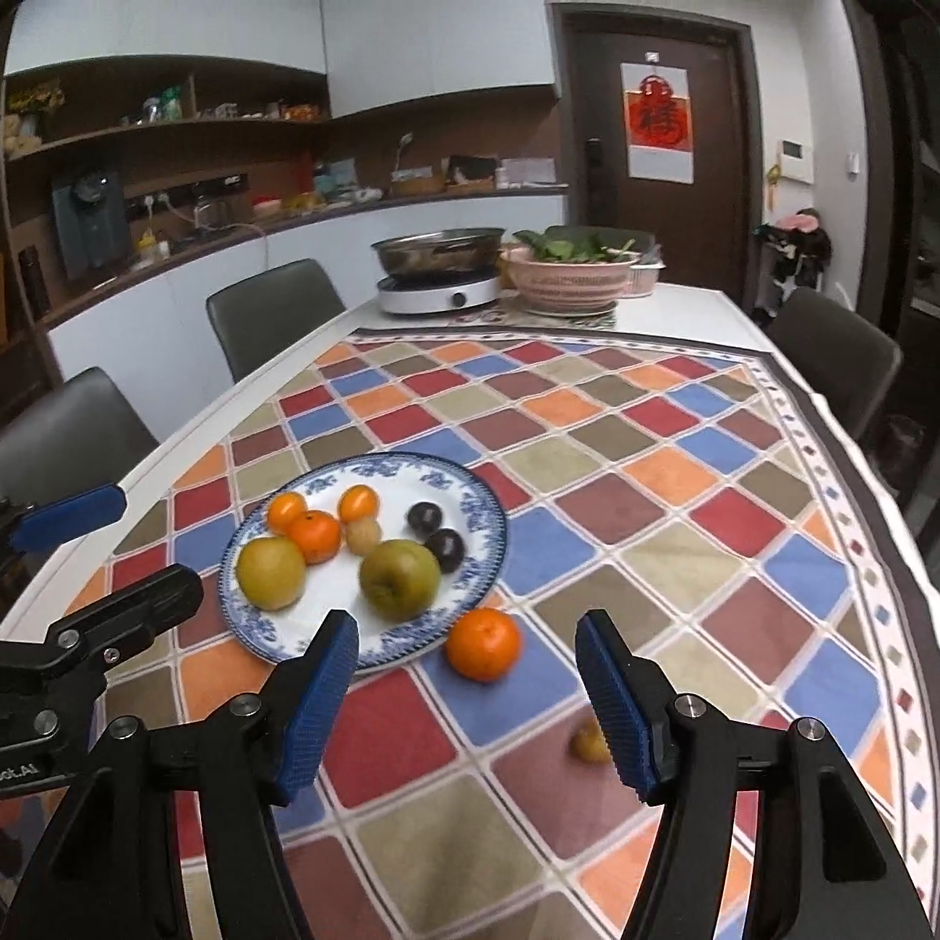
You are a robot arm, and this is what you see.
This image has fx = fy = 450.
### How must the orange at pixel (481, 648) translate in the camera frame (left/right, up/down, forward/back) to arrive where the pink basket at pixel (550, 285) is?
Right by 13.0 centimeters, then up by 42.7 centimeters, then forward by 44.7 centimeters.

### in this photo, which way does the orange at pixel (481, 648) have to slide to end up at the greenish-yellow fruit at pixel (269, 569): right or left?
Left.

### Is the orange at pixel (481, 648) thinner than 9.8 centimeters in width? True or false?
True.

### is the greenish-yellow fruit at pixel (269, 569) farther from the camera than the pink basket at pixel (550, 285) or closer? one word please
Closer.

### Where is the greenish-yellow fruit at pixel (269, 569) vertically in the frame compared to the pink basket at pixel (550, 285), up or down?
Down.

